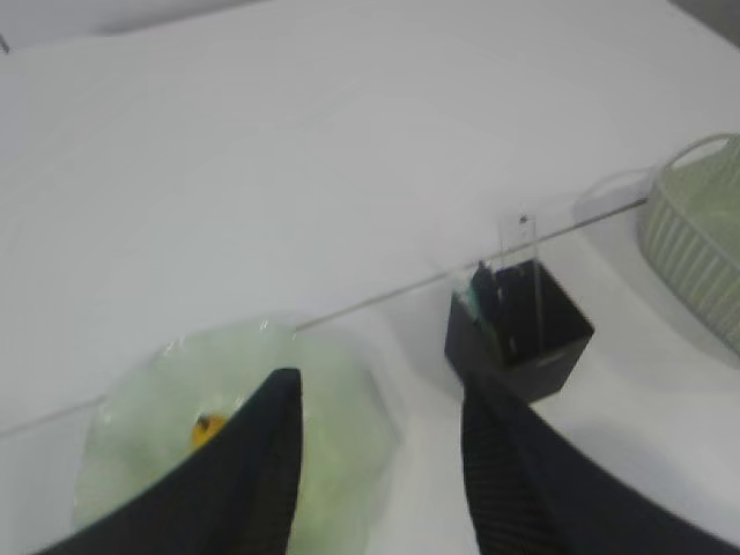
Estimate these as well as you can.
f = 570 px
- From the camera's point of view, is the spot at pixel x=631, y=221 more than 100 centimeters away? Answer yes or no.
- no
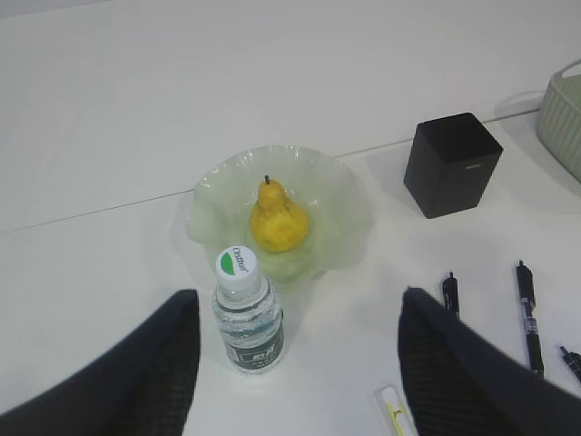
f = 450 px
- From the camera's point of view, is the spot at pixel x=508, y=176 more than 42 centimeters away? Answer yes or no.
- yes
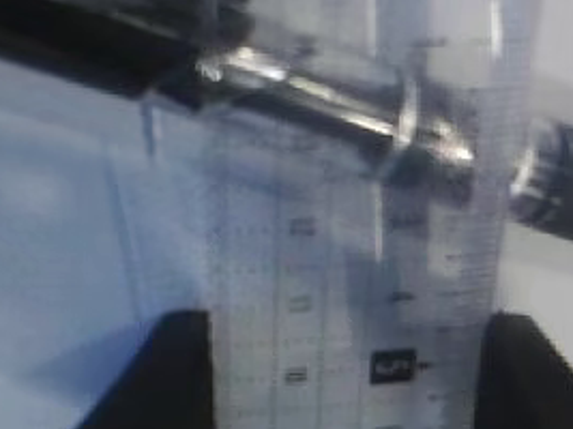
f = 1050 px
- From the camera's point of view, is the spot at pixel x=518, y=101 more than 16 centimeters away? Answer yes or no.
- no
